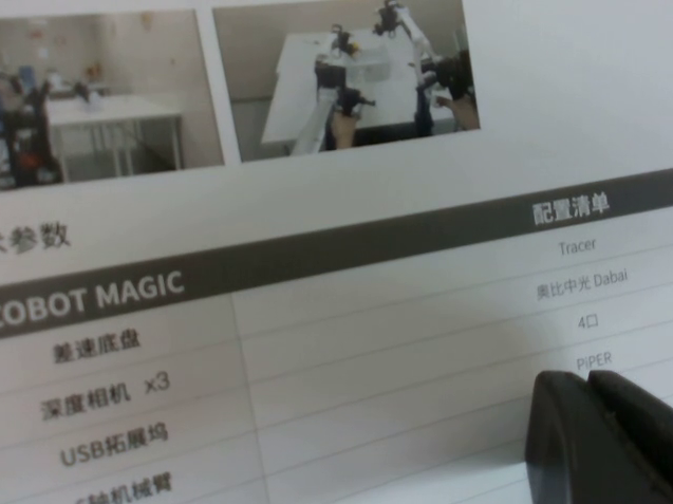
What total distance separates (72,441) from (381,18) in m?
0.085

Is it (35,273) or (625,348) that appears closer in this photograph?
(35,273)

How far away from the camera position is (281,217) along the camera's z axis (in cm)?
10.4

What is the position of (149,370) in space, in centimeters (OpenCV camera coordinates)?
(-2.9, 1.8, 10.0)

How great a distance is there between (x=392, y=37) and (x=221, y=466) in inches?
3.04

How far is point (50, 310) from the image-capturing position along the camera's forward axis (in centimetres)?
9.1

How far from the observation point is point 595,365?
0.422 feet

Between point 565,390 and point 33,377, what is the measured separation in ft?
0.263

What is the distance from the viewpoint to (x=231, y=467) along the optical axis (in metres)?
0.103

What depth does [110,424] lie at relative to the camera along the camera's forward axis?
98 millimetres

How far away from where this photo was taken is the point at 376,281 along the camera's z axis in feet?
0.369

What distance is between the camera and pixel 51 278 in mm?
91

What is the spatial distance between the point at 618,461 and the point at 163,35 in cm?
8.8

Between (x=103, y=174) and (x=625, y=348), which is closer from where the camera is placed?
(x=103, y=174)

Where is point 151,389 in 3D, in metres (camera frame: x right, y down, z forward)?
(-0.029, 0.021, 0.100)

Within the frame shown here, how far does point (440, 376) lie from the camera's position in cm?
11.8

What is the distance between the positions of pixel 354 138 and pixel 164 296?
0.041 metres

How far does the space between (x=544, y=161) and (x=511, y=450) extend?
5.5 centimetres

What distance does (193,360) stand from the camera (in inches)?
4.03

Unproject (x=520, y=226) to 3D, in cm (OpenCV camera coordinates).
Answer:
(3.4, -0.5, 12.0)
